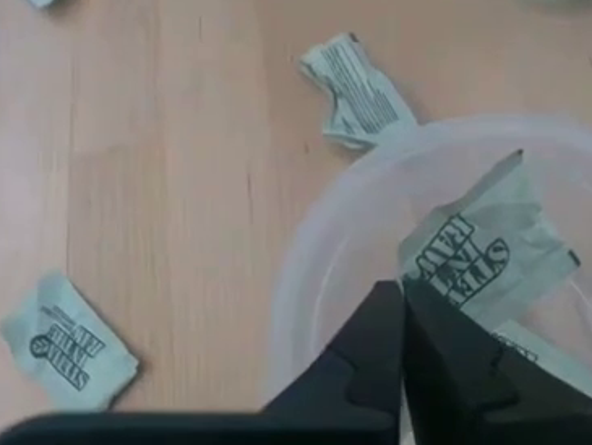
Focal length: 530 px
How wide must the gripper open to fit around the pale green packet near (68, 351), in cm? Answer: 3.3 cm
